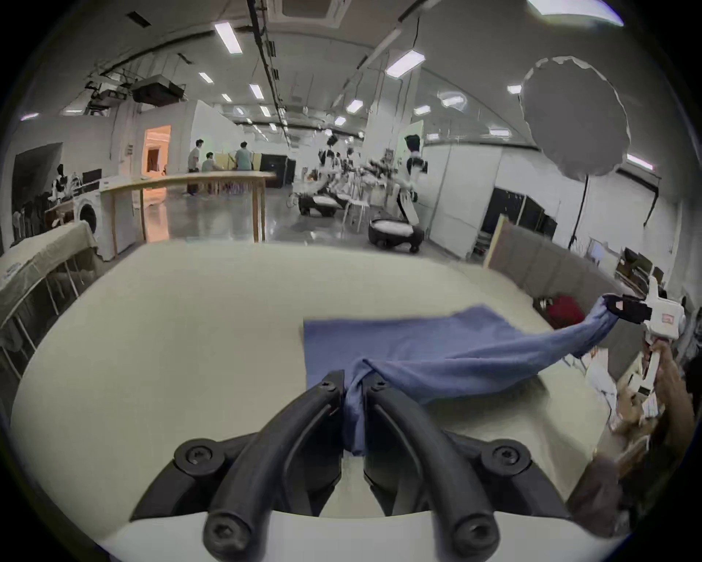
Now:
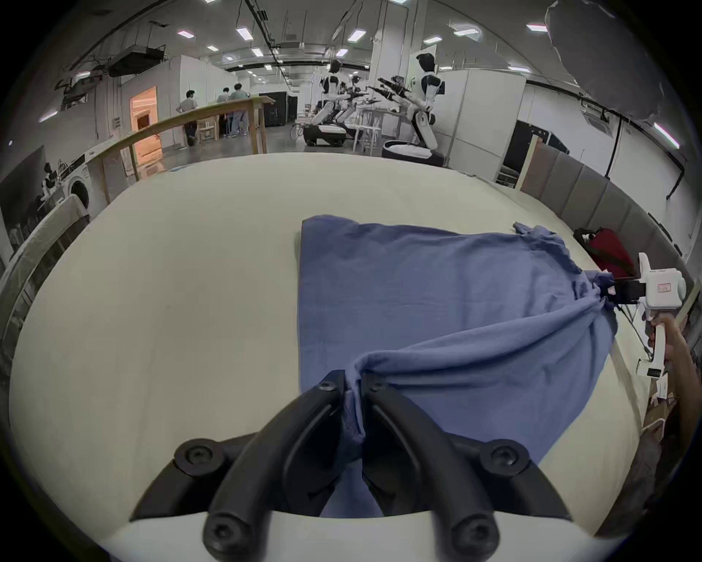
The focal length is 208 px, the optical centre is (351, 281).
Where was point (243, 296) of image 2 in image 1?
[273, 380]
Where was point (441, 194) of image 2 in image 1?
[405, 295]
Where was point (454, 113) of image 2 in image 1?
[436, 186]
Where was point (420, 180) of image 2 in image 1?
[391, 280]
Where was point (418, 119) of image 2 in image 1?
[402, 197]
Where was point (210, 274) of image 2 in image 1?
[249, 363]
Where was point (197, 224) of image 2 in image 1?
[229, 319]
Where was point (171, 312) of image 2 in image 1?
[228, 385]
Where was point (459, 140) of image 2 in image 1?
[441, 212]
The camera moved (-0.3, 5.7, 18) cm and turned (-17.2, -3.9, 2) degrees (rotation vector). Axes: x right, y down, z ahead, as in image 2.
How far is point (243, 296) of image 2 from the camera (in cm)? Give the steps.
In image 1: (273, 380)
Lens distortion: too large to triangulate
Estimated depth ~ 18.0 cm
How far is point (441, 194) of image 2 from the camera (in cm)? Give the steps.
In image 1: (405, 295)
Lens distortion: too large to triangulate
Estimated depth ~ 46.1 cm
